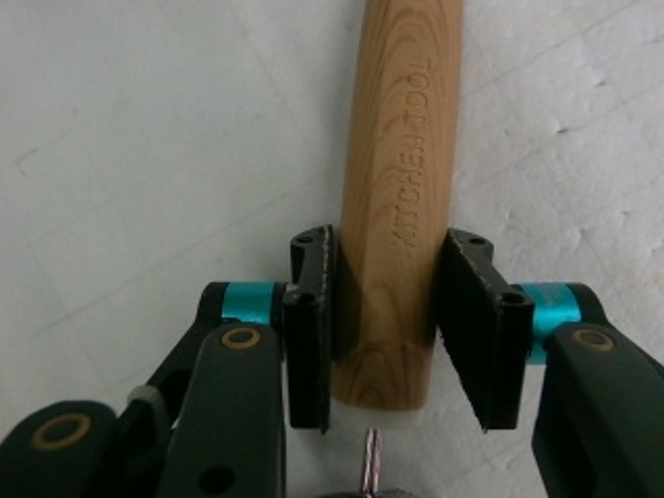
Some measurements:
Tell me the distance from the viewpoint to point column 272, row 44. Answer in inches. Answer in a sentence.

The camera depth at point column 272, row 44 is 4.3 inches.

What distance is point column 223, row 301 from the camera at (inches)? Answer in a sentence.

In camera coordinates, point column 223, row 301 has a depth of 2.9 inches.

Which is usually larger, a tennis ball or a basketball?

A basketball is usually larger than a tennis ball.

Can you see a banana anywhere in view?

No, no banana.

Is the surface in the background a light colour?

Yes, the background surface is whitish grey.

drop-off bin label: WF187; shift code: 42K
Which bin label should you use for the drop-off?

The drop-off bin label is WF187.

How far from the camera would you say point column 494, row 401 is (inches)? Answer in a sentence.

Point column 494, row 401 has a depth from the camera of 2.7 inches.

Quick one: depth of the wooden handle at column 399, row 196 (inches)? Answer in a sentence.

The wooden handle at column 399, row 196 has a depth from the camera of 3.3 inches.

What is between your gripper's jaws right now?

A wood-coloured handle is between the jaws.

